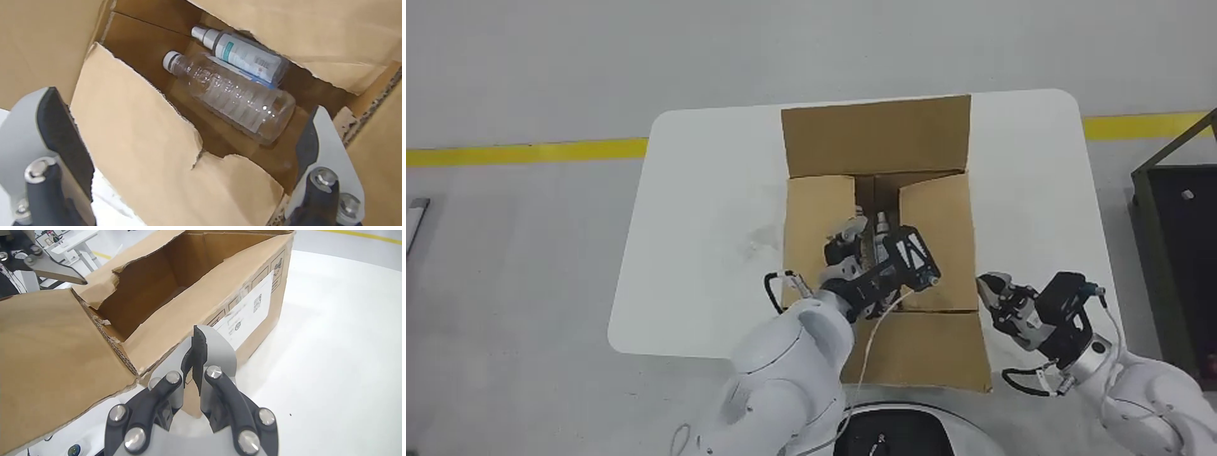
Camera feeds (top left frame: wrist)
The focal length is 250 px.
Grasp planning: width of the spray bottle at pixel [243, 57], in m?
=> roughly 0.040 m
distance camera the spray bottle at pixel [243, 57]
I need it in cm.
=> roughly 30.0 cm
